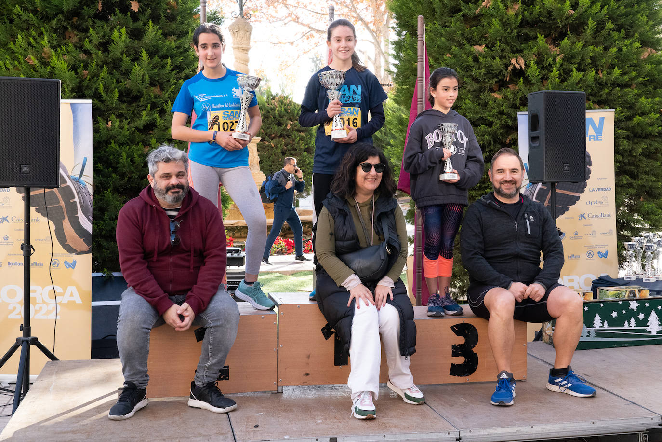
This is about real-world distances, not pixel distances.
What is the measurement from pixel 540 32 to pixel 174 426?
14.5ft

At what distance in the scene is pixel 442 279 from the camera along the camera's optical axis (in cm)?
341

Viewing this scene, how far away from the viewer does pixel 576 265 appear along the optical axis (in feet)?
15.8

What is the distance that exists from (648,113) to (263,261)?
5813 mm

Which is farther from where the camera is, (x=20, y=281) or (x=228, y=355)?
(x=20, y=281)

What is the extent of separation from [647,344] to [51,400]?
12.3 feet

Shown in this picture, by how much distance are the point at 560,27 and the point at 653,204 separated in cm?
176

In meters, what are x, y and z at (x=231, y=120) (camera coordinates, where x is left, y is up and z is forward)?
(0.58, 0.59, 3.35)

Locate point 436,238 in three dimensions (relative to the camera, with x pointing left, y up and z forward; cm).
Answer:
(-62, -10, 336)

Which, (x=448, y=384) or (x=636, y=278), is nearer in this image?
(x=448, y=384)

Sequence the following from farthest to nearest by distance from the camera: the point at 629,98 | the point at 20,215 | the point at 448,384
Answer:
the point at 629,98
the point at 20,215
the point at 448,384

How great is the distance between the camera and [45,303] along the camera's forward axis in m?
3.98

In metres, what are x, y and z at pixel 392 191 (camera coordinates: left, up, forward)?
(-0.33, 0.16, 3.04)

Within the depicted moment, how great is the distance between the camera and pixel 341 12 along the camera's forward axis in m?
16.0

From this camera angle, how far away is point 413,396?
2848 millimetres

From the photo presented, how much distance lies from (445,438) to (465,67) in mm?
3645

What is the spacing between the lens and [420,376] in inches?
125

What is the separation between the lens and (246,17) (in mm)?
6680

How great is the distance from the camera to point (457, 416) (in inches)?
106

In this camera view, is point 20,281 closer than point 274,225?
Yes

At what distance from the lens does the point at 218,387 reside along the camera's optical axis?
2.87m

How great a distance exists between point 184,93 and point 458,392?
2295 millimetres

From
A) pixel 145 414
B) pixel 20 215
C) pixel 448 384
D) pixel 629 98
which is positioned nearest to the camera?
pixel 145 414
